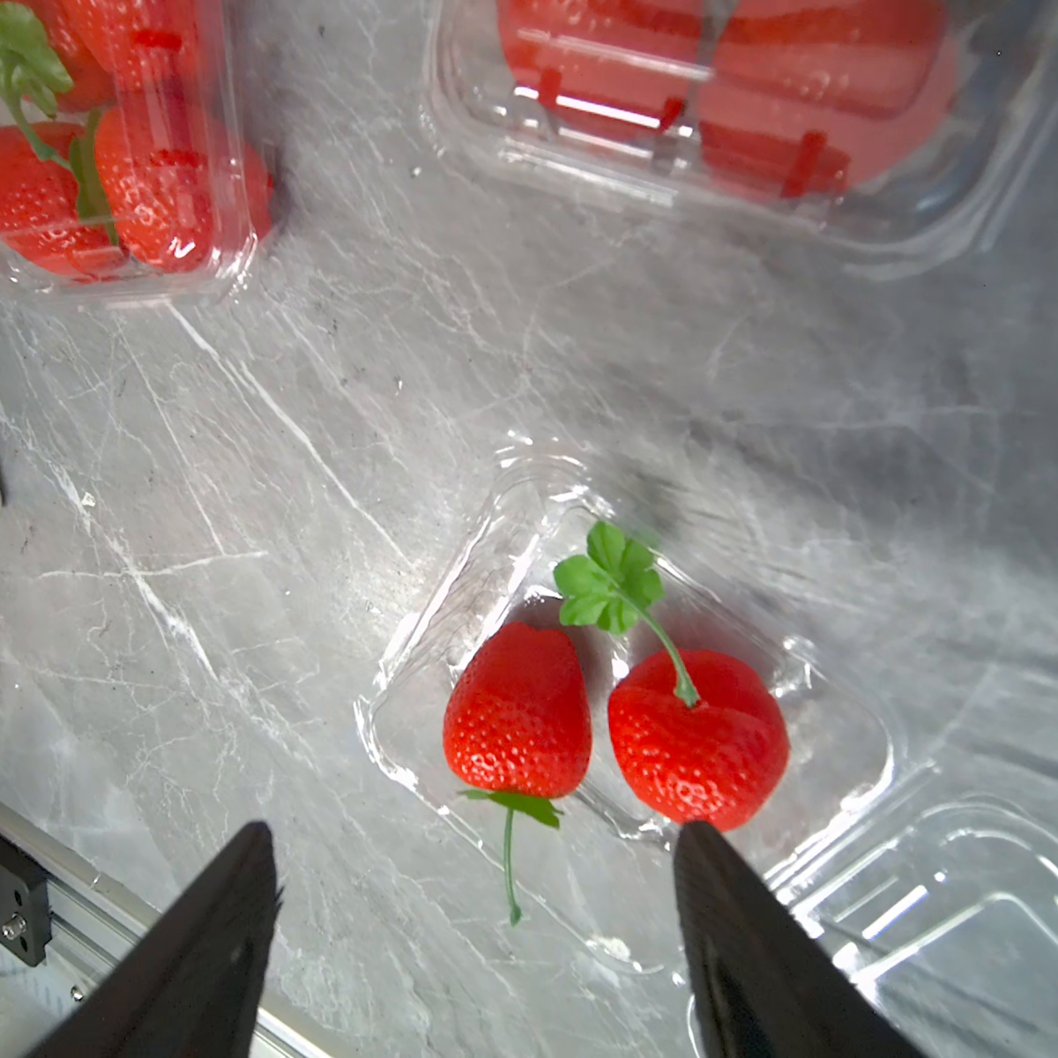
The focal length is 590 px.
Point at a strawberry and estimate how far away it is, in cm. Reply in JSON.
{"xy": [514, 733], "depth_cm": 14.7}
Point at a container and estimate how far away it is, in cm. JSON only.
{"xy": [855, 122], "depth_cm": 9.3}
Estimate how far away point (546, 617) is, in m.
0.173
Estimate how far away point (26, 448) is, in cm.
24.8
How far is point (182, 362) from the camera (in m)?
0.204
